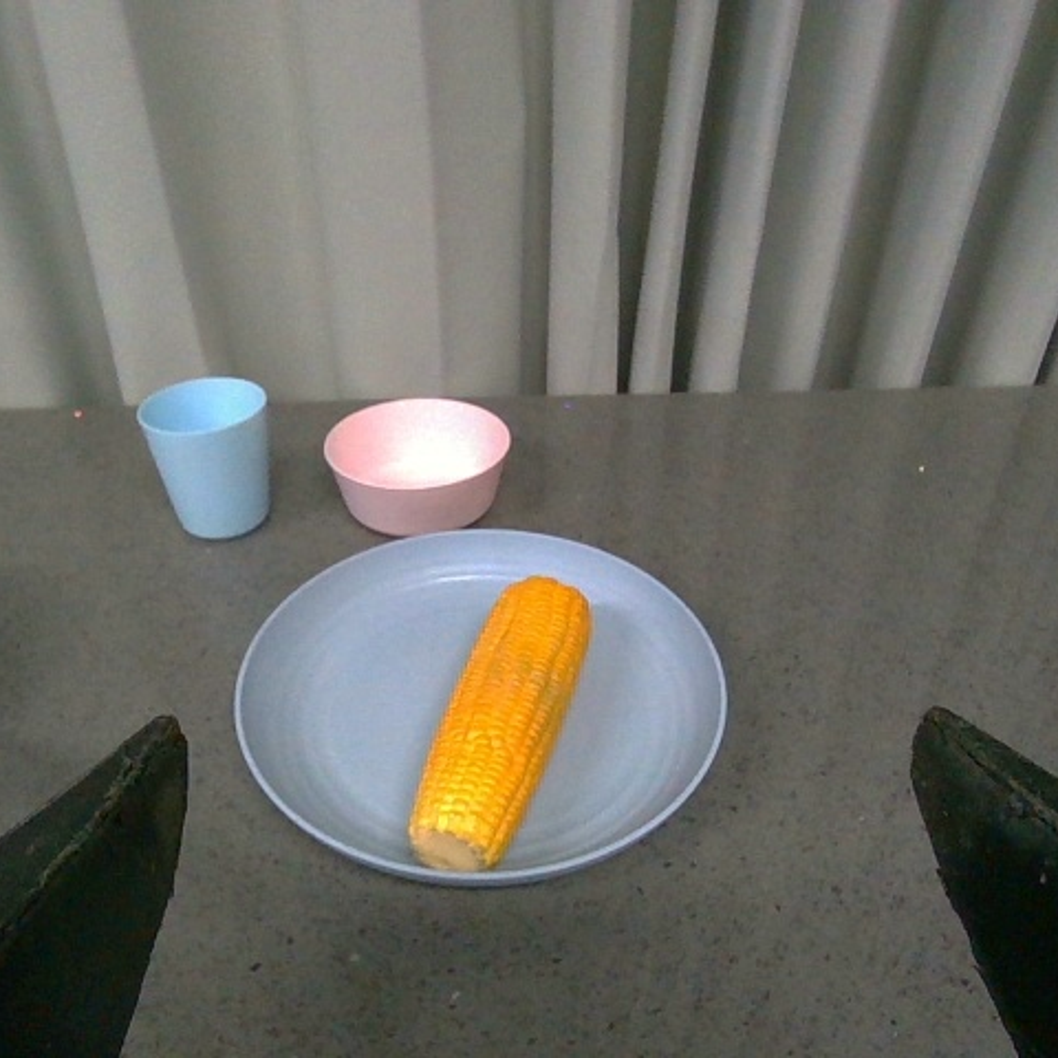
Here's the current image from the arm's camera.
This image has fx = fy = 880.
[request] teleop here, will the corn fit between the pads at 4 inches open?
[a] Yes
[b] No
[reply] a
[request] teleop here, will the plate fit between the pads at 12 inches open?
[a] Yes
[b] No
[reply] a
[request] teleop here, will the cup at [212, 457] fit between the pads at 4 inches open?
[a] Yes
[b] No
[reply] a
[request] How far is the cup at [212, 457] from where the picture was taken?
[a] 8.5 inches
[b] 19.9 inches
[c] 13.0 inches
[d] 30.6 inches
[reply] b
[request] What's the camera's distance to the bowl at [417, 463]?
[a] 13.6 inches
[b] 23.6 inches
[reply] b
